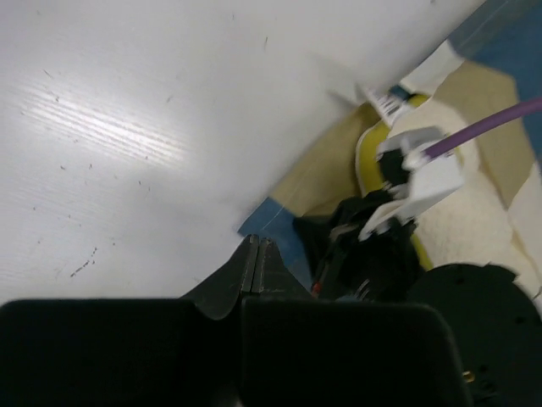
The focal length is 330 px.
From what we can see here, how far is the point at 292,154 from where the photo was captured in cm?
41.5

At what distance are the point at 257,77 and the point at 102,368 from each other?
397mm

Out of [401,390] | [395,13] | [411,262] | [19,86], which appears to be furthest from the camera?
[395,13]

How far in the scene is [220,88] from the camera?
0.378 m

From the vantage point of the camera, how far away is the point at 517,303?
0.144 metres

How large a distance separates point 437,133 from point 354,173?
0.219 meters

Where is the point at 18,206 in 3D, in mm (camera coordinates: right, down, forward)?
(-250, 0, 326)

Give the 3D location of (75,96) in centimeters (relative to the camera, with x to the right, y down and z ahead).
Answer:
(-19.7, -11.1, 33.2)

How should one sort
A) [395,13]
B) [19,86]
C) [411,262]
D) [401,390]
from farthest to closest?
[395,13]
[19,86]
[411,262]
[401,390]

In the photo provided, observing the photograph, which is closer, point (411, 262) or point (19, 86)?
point (411, 262)

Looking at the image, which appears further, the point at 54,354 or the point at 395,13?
the point at 395,13

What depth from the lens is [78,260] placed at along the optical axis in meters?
0.349

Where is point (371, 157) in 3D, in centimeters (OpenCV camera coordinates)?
(12.0, -5.9, 39.8)

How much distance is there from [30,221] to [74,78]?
150 mm

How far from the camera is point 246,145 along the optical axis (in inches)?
15.54

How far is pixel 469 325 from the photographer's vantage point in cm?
14.7

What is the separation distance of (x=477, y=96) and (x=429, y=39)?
11.4 centimetres

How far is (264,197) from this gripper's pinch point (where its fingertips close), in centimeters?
26.2

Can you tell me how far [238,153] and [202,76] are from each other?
0.093 meters

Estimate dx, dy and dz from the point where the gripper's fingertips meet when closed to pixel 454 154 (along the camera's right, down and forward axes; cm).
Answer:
(12.0, -4.9, 5.5)

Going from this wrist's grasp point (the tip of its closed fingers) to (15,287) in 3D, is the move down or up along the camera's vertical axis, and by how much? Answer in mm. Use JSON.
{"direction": "down", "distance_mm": 65}

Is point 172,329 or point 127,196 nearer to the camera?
point 172,329

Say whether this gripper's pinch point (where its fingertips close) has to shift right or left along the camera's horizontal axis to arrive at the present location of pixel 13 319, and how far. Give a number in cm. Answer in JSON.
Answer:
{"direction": "left", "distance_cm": 2.0}

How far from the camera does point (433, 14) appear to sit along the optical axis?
460 mm

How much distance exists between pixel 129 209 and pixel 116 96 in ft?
0.392

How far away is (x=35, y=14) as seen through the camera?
0.314 meters

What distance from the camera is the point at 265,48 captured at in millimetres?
389
